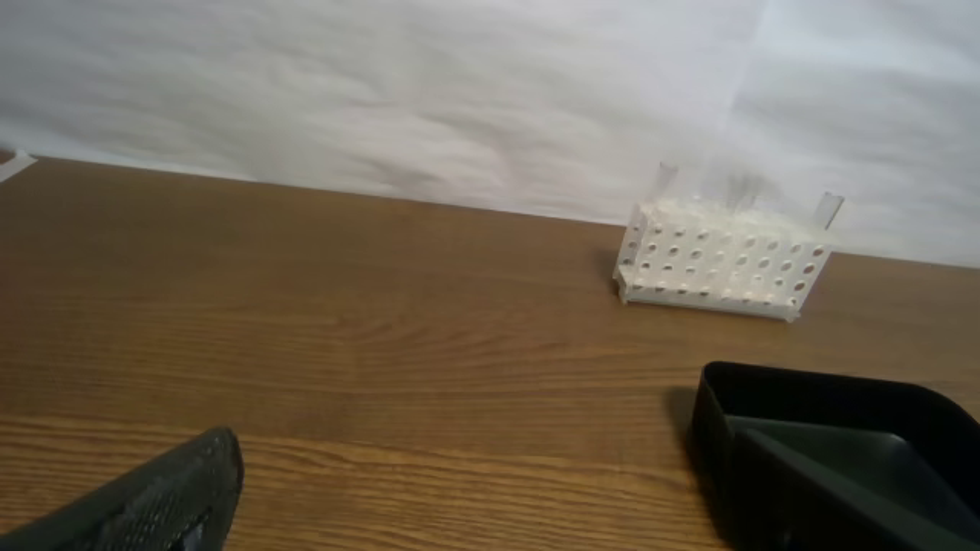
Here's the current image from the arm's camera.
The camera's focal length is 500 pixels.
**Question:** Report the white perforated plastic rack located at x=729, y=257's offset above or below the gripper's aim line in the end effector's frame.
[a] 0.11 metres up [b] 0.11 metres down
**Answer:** [b]

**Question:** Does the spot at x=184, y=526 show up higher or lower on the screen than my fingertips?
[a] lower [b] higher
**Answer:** [a]

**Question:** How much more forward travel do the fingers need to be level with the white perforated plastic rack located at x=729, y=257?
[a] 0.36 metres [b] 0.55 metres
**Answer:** [a]

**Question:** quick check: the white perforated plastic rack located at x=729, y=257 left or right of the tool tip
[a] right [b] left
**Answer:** [a]

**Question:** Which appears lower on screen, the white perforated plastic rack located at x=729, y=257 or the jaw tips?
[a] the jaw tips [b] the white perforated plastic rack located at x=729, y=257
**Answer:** [a]

